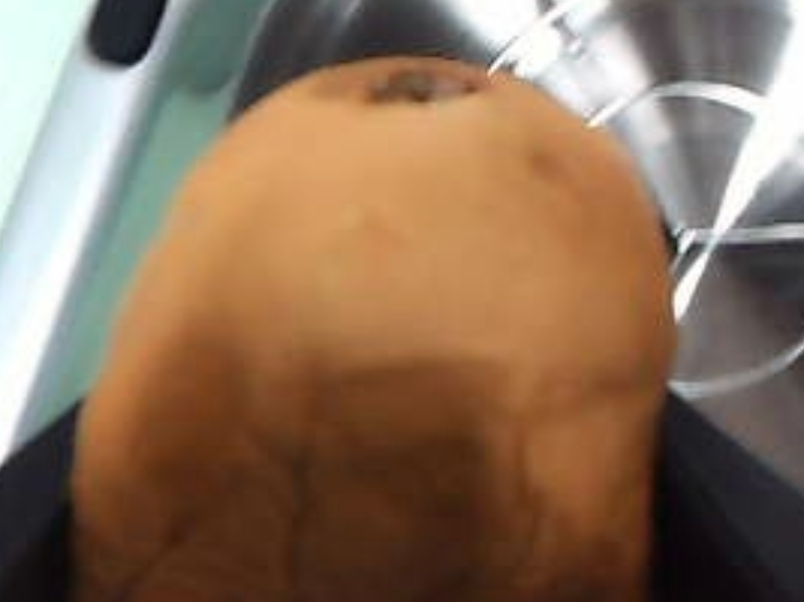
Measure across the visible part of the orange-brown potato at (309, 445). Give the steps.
Physical size ≈ 4.0 cm
Endpoints: (79, 445), (651, 445)
Size in pixels = 651 - 79 = 572 px
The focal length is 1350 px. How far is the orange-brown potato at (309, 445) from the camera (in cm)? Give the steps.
Depth = focal length * physical size / size in pixels = 1350 * 4.0 / 572 = 9.4 cm
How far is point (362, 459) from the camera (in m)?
0.086
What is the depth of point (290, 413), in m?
0.086
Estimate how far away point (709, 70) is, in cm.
24.5
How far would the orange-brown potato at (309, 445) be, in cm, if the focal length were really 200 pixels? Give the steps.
Depth = focal length * physical size / size in pixels = 200 * 4.0 / 572 = 1.4 cm
